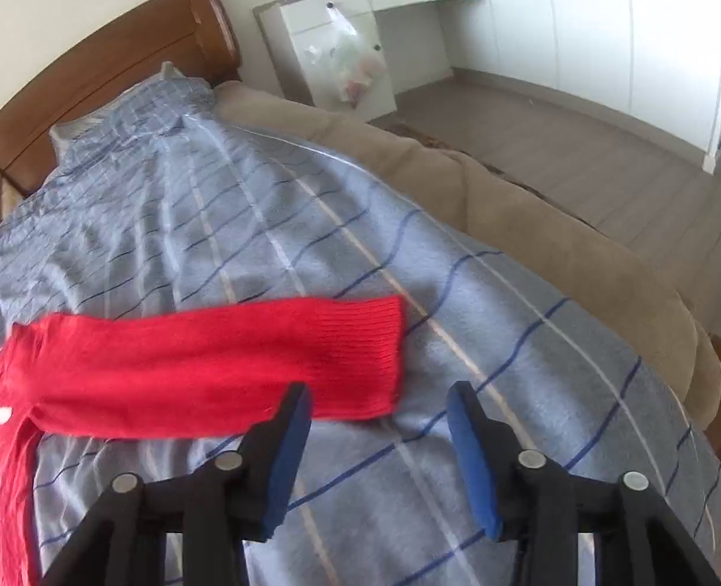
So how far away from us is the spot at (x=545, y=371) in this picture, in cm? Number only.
13.8
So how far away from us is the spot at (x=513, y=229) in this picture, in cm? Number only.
26.7
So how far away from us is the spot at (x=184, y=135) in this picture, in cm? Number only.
67.7
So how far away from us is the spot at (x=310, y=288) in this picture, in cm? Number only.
23.2
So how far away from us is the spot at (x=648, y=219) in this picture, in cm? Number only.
90.4
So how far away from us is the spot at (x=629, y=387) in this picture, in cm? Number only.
12.7
